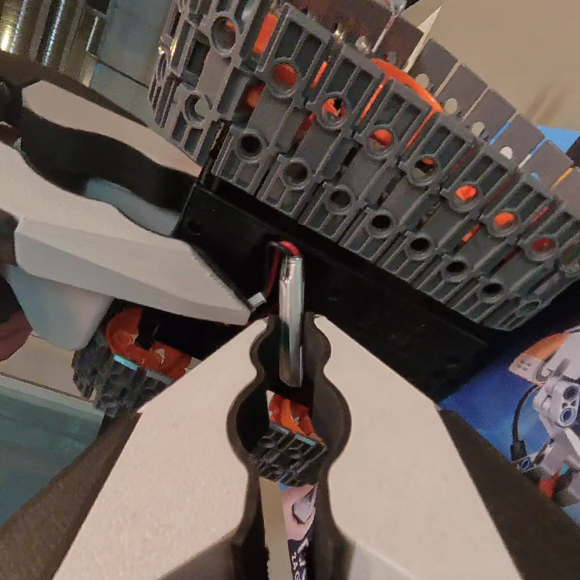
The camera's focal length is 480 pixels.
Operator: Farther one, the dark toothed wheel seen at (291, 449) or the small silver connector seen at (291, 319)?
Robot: the dark toothed wheel
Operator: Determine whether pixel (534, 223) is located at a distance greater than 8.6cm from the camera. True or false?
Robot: true
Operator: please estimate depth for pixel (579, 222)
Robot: 12.2cm
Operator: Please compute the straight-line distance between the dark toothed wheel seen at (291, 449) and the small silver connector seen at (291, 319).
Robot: 7.4cm
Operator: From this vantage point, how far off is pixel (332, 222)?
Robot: 13.5cm
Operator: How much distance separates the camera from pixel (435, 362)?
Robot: 16.4cm
